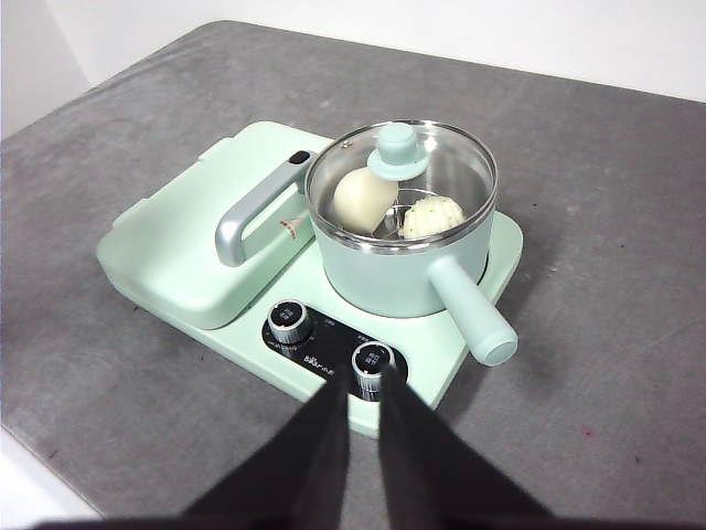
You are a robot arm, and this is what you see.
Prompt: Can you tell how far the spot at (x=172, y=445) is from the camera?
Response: Around 42.4 cm.

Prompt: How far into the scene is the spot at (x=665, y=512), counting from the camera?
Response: The camera is 35.0 cm from the spot at (x=665, y=512).

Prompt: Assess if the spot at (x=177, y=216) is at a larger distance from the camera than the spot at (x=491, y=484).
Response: yes

